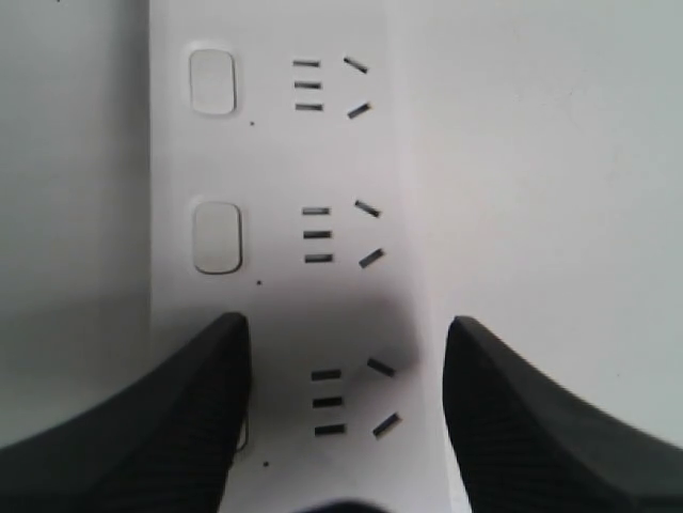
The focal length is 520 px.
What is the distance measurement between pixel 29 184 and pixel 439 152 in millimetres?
120

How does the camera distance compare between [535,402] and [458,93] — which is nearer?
[535,402]

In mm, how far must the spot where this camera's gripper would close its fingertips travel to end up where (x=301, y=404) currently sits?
12

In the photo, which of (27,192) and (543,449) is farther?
(27,192)

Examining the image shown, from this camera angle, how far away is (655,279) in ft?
0.61

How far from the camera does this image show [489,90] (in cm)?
18.1

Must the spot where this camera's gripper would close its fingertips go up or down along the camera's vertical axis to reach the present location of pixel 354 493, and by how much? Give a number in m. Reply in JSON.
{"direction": "down", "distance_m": 0.026}

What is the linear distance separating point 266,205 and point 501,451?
0.243 feet

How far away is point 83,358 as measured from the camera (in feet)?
0.45

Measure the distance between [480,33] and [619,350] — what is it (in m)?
0.12

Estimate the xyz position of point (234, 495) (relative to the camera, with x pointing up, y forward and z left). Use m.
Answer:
(-0.057, 0.115, 0.023)

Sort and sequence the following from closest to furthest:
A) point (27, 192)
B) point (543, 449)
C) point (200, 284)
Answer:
point (543, 449), point (200, 284), point (27, 192)

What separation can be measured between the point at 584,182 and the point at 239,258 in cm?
12.7

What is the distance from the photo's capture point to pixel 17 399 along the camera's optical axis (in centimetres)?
13.3

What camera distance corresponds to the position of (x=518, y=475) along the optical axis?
0.08 metres

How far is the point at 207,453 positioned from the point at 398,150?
8.6cm

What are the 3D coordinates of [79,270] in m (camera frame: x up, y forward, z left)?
(-0.010, 0.141, 0.070)

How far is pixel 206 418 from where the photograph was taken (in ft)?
0.29

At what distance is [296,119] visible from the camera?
13.3 cm

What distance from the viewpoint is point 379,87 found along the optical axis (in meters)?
0.14

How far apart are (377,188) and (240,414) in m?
0.06

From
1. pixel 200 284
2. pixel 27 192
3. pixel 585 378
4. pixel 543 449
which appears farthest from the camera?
pixel 585 378

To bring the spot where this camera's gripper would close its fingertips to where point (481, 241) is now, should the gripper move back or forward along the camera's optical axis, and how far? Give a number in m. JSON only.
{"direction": "forward", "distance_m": 0.052}

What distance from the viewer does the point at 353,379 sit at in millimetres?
126

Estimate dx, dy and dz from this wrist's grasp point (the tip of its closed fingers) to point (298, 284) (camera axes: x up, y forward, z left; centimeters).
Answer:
(2.2, 0.7, 1.2)

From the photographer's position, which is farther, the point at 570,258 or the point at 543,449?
the point at 570,258

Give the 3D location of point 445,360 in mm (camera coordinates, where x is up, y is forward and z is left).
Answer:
(-28, 118, -23)
